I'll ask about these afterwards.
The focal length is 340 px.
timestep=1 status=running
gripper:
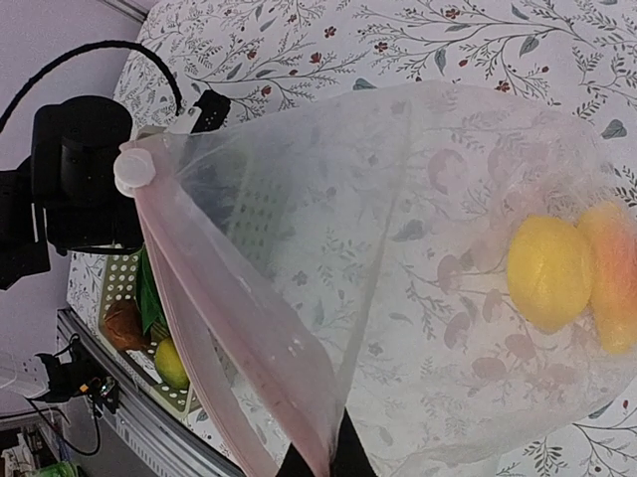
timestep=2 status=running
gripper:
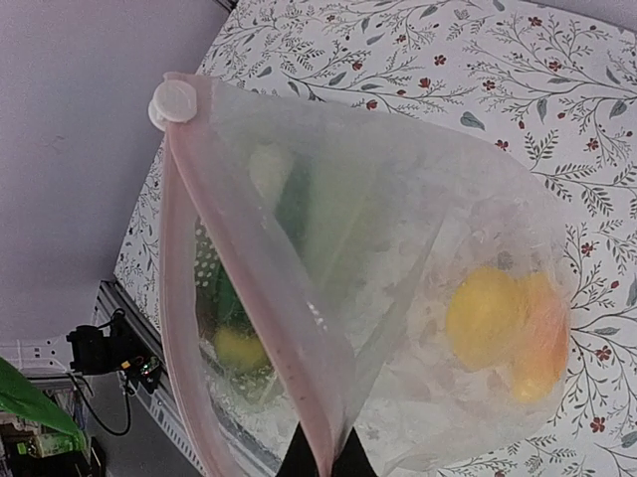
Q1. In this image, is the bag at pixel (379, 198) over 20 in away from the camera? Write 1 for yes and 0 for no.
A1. 0

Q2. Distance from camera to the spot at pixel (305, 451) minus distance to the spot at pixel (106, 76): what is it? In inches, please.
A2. -18.5 in

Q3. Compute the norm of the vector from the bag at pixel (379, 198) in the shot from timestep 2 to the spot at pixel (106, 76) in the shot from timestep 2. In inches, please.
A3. 23.8 in

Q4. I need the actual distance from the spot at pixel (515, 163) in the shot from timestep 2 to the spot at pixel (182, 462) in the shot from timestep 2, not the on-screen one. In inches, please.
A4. 26.7 in

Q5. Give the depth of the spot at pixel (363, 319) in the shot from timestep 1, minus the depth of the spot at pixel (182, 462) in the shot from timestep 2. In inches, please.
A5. -7.2 in

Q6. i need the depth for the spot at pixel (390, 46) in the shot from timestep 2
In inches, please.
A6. 16.1 in

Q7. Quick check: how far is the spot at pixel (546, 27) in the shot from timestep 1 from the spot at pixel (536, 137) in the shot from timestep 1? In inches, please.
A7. 5.3 in

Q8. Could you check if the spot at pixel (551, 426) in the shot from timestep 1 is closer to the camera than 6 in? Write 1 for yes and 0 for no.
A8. 0

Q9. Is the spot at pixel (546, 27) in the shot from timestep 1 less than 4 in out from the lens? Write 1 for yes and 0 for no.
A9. 0

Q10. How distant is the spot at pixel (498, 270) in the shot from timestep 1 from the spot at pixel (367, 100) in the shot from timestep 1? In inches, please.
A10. 8.2 in

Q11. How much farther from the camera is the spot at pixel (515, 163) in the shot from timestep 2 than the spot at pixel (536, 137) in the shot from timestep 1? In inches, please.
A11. 2.5 in

